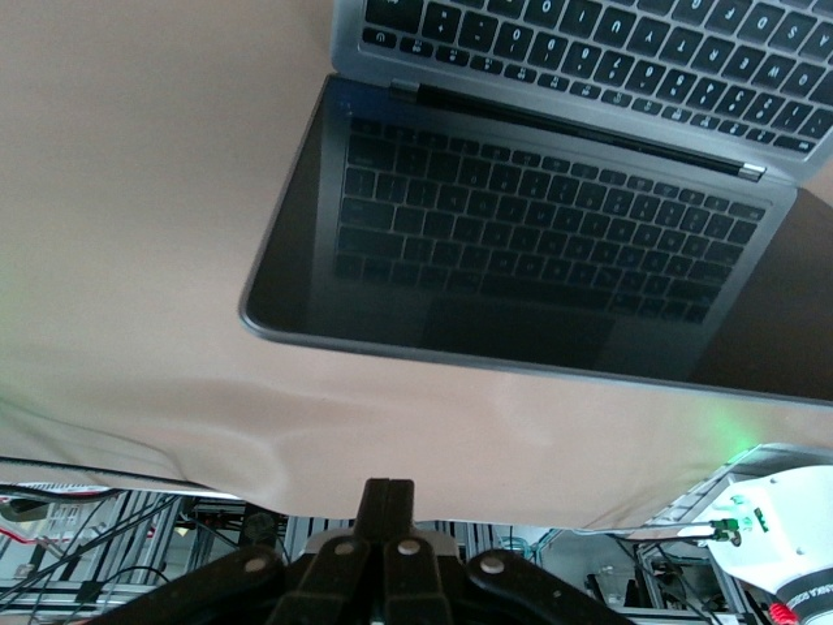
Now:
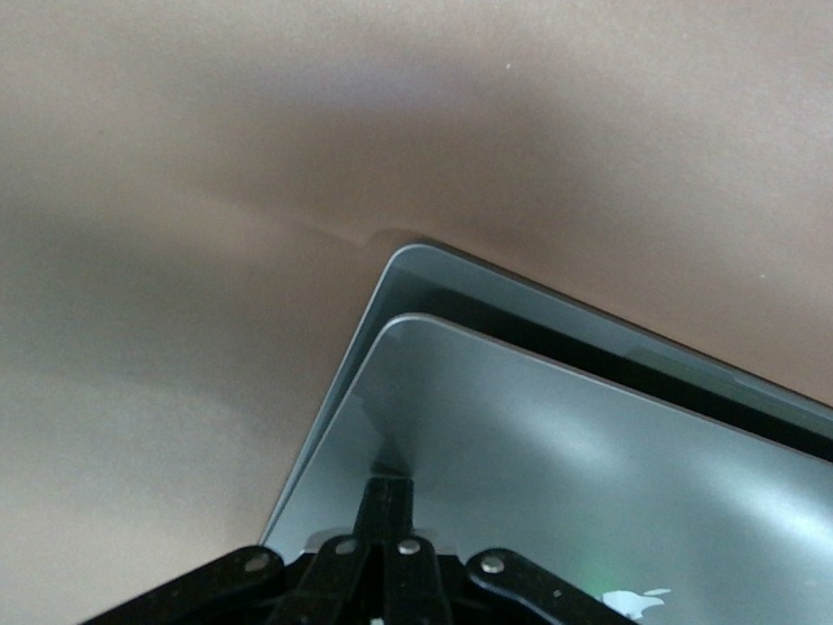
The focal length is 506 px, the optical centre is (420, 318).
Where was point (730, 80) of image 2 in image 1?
out of view
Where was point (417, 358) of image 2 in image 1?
out of view
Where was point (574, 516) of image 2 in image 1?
out of view
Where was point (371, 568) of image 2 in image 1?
on the gripper
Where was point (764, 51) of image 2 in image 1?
out of view
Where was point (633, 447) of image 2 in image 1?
out of view
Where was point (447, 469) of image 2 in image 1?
out of view
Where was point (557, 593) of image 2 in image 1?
on the gripper
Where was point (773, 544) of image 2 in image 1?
out of view
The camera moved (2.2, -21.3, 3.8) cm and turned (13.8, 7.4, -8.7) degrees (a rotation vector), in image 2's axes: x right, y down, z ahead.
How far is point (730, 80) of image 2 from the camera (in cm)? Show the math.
Match in image 1: out of view, so can't triangulate
Depth ≈ 12.6 cm
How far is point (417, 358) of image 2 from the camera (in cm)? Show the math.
Match in image 1: out of view, so can't triangulate
Depth ≈ 15.4 cm
